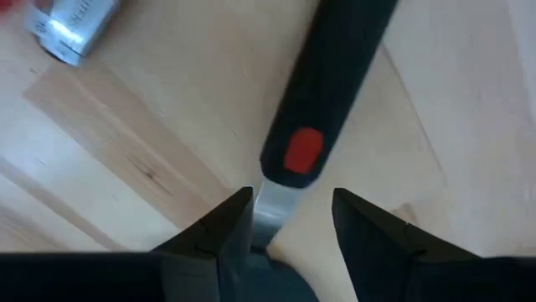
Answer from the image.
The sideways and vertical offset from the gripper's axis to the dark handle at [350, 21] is 1.6 cm right and 6.4 cm up.
